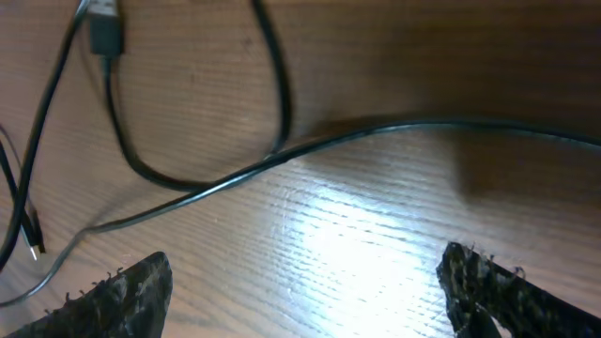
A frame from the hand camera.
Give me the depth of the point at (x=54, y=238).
Roughly 25.1cm.

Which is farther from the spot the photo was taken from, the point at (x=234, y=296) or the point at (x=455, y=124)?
The point at (x=234, y=296).

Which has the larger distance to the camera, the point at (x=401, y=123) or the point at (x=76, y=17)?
The point at (x=76, y=17).

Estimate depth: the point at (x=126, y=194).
Roughly 20.0cm.

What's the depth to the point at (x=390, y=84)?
Roughly 11.9cm.

